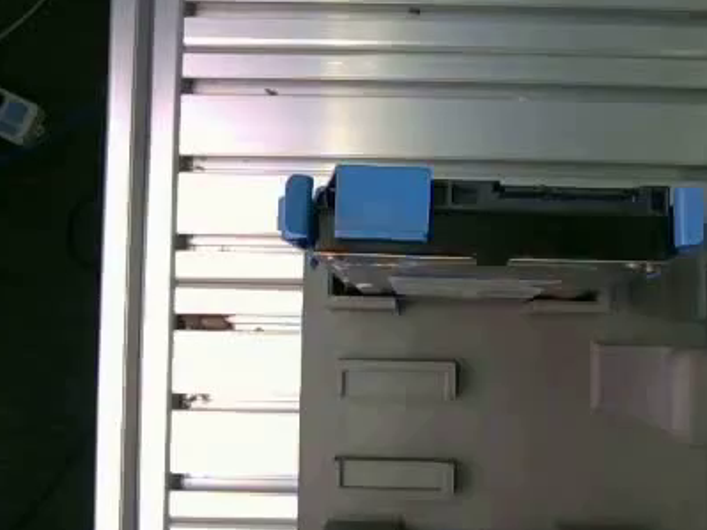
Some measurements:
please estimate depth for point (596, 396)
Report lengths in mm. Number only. 328
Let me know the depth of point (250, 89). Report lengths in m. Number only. 0.375
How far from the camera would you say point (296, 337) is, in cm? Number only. 35.6
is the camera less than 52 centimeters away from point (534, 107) yes
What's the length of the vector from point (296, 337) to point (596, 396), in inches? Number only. 5.9
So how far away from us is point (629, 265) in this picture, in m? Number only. 0.194
